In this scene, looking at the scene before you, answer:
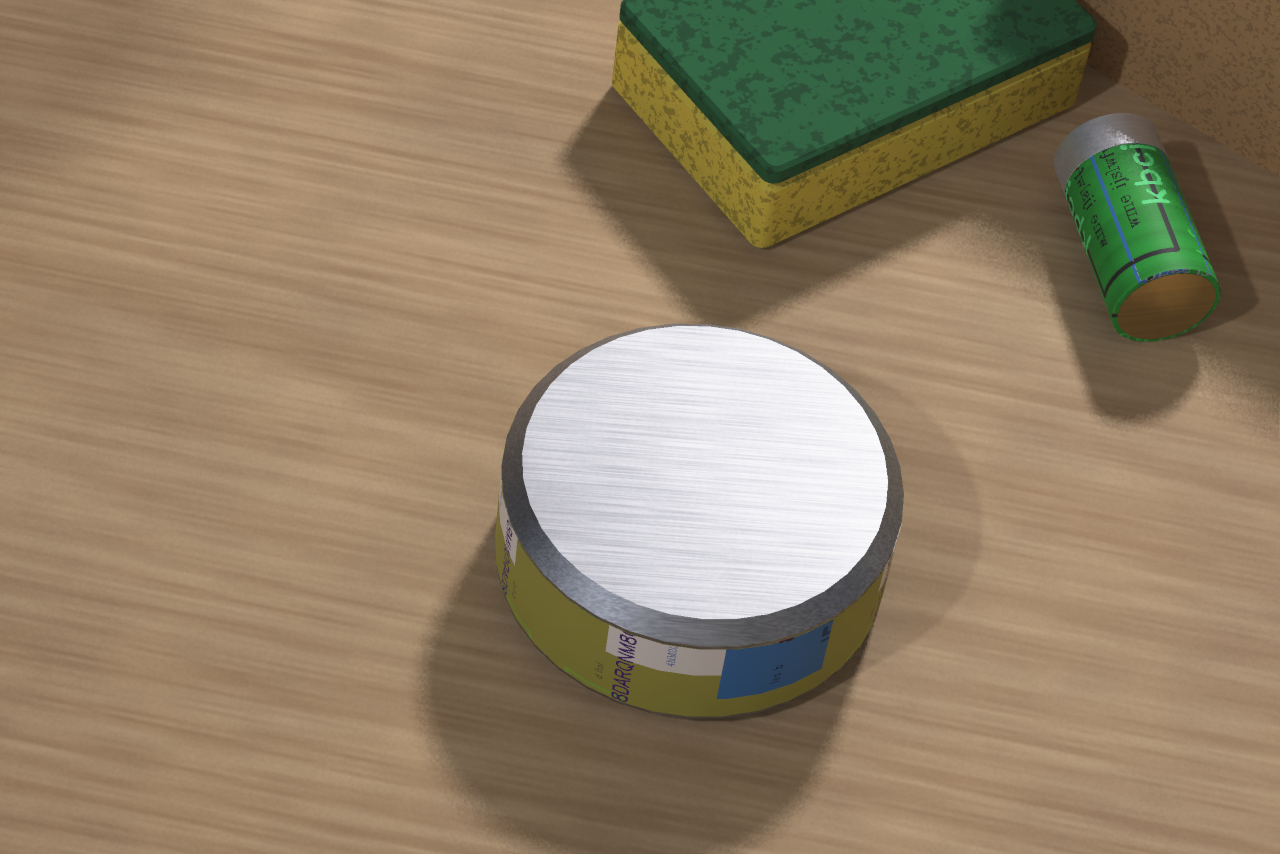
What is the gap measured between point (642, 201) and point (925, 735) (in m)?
0.16

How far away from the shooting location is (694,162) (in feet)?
2.41

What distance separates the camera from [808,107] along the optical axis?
71.7 cm

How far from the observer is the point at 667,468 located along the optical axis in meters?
0.64

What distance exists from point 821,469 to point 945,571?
0.156 ft

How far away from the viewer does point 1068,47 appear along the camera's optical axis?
742mm

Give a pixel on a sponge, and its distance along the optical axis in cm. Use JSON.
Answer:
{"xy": [839, 92], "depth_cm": 72.1}

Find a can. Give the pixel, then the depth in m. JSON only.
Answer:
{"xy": [696, 520], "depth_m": 0.634}

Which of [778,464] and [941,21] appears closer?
[778,464]

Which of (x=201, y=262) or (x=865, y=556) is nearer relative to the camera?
(x=865, y=556)

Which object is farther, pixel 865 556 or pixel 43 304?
pixel 43 304

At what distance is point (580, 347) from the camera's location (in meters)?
0.70

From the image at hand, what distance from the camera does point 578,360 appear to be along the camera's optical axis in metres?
0.66

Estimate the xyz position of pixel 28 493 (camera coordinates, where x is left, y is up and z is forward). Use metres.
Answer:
(0.133, -0.014, 0.666)

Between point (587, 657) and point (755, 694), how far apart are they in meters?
0.04

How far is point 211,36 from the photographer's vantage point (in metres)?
0.76

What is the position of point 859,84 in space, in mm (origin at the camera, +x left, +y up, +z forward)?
(-52, 81, 723)

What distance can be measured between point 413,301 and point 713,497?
0.11 m

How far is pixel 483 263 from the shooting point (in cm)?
71.8
